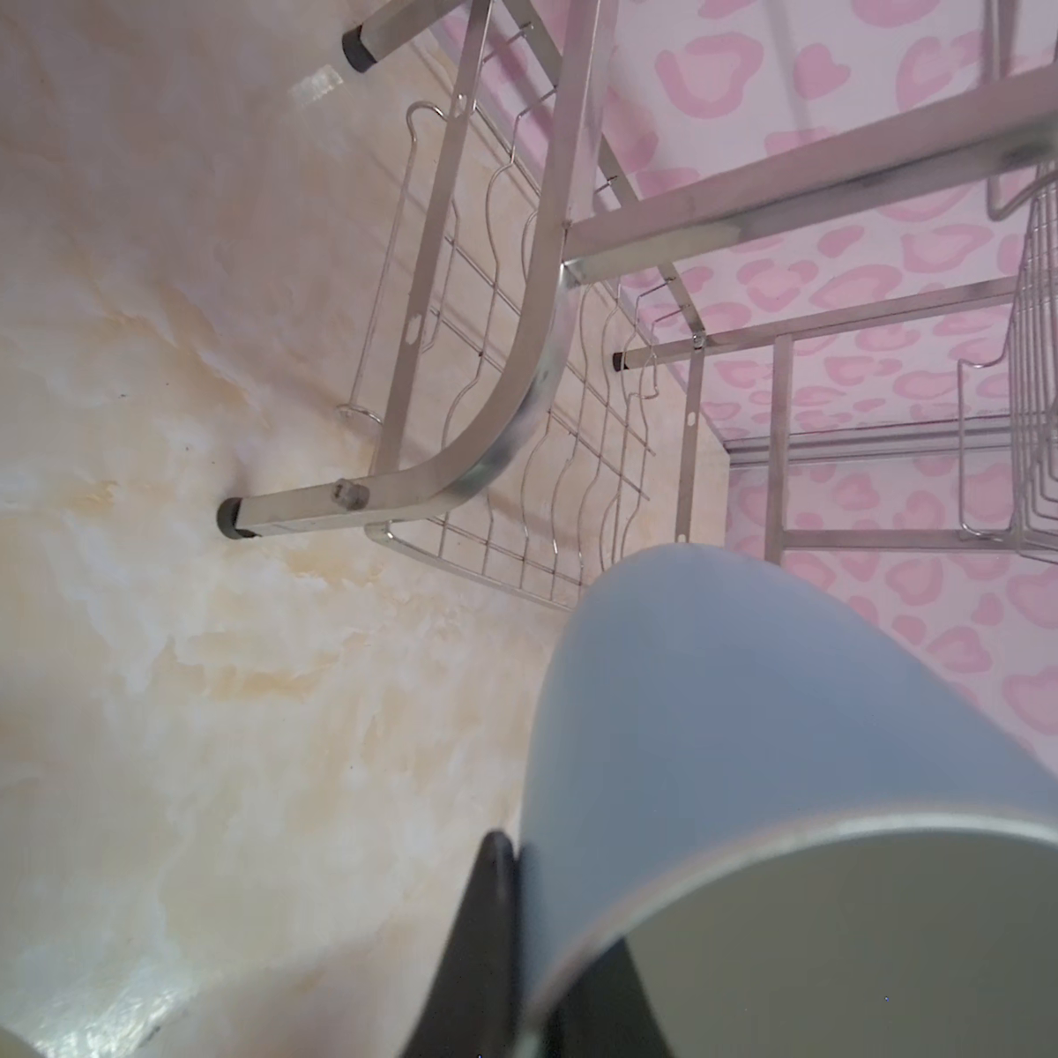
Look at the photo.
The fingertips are 18 centimeters off the counter.
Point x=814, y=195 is 22 centimeters above the counter.
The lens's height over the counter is 24 centimeters.
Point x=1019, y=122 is 25 centimeters above the counter.
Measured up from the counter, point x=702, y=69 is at 12 centimeters.
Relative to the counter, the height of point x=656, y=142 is 7 centimeters.
